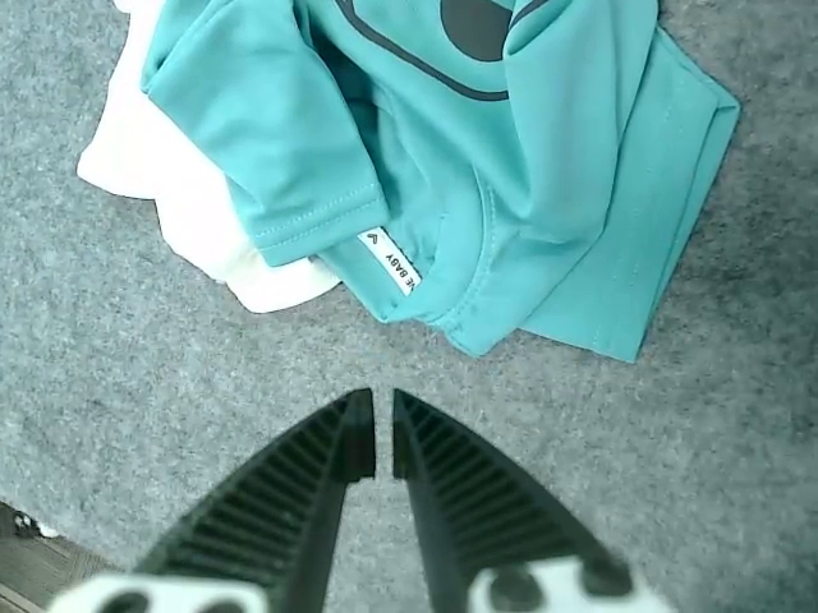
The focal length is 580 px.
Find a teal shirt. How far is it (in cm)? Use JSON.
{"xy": [513, 152], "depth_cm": 21.5}
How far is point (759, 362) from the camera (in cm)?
23.0
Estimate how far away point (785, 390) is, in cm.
22.8
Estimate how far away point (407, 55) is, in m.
0.207
